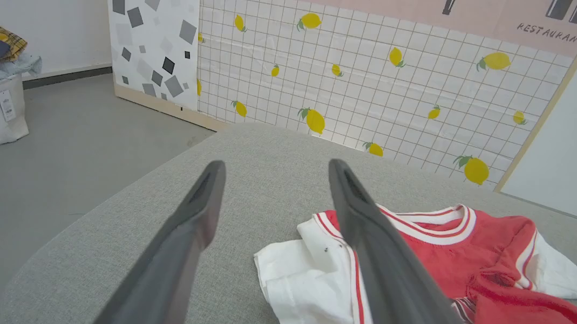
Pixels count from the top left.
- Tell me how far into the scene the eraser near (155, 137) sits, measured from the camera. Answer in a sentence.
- This photo doesn't show any eraser.
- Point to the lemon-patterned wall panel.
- (380, 71)
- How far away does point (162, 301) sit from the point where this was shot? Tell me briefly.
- Around 60 mm.
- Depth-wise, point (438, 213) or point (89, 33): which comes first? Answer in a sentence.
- Point (438, 213) is closer.
